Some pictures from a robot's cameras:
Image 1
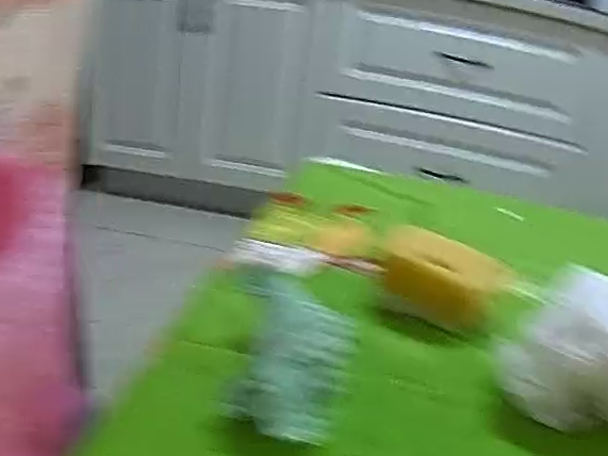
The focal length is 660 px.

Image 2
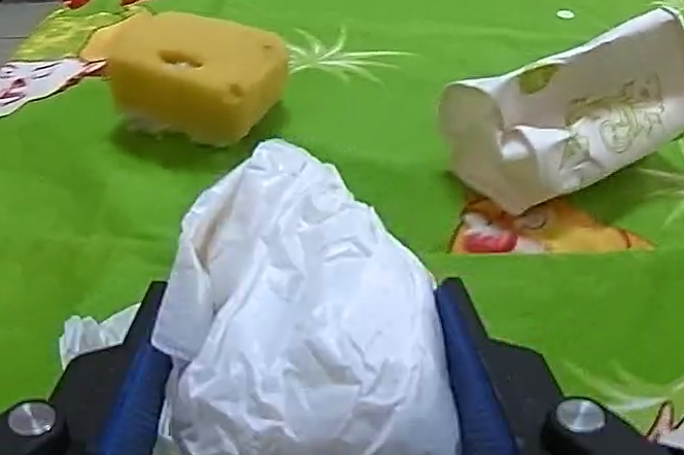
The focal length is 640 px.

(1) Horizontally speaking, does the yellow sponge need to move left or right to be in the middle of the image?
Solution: Right
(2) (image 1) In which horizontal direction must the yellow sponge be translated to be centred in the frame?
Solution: Left
